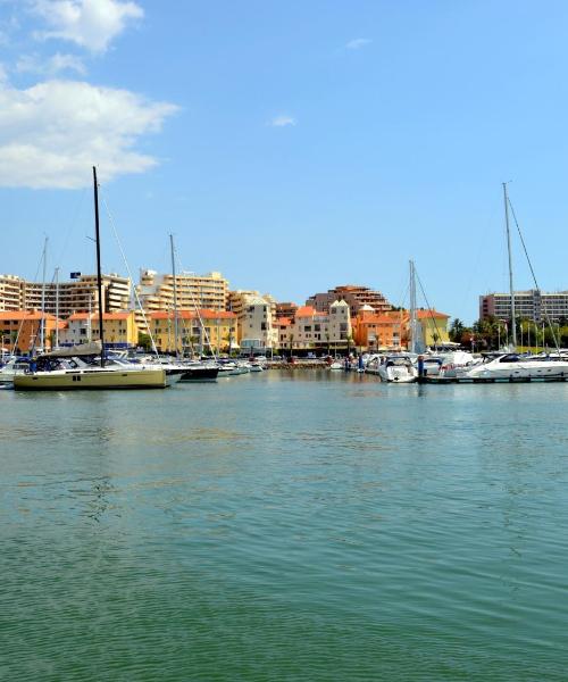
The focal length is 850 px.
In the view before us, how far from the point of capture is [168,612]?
11703mm

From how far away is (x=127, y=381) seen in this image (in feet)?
217

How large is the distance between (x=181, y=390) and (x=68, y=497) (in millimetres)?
52783

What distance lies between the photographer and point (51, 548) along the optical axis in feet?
50.4

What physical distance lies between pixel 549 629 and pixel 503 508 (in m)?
7.73

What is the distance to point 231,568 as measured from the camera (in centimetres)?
1383

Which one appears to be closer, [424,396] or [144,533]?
[144,533]

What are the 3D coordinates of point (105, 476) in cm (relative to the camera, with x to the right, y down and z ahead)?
(-503, 382, 2394)

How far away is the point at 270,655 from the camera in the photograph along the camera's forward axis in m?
10.1

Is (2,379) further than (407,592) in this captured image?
Yes

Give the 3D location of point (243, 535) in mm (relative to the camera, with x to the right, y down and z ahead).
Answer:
(-760, 3672, 16047)

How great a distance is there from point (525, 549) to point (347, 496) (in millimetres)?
5959

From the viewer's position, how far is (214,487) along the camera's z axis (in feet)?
71.6

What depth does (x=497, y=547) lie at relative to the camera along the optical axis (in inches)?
593

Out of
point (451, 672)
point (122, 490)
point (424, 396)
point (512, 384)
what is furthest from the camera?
point (512, 384)

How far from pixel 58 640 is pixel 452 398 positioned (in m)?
51.1

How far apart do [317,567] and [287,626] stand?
9.12ft

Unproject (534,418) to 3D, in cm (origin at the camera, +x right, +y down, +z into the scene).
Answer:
(1224, 380, 4159)

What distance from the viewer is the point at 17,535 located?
1630cm

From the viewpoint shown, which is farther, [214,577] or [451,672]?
[214,577]

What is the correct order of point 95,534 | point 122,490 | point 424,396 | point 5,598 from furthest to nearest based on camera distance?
1. point 424,396
2. point 122,490
3. point 95,534
4. point 5,598

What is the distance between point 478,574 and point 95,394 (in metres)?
52.3

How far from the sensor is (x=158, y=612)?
11703 millimetres
